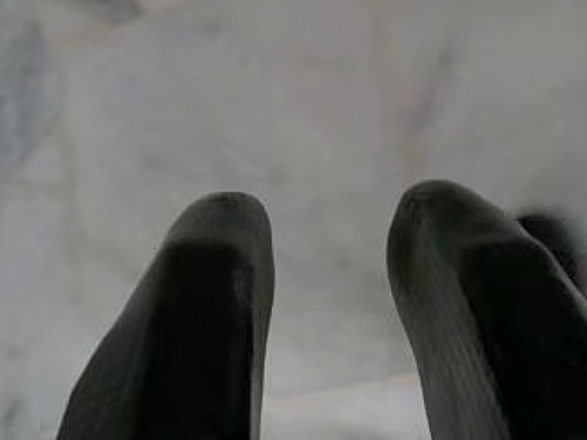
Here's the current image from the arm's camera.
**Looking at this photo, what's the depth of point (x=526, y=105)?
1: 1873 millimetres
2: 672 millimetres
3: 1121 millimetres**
2: 672 millimetres

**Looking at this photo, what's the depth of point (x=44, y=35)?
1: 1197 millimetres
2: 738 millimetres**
2: 738 millimetres

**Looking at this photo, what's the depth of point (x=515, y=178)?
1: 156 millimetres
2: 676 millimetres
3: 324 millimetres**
2: 676 millimetres

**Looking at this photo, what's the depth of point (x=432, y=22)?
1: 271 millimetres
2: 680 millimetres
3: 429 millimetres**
2: 680 millimetres

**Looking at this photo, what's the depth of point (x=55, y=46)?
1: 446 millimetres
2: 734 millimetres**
2: 734 millimetres

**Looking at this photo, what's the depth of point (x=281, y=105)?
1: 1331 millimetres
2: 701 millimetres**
2: 701 millimetres

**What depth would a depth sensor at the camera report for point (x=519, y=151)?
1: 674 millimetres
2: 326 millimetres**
1: 674 millimetres

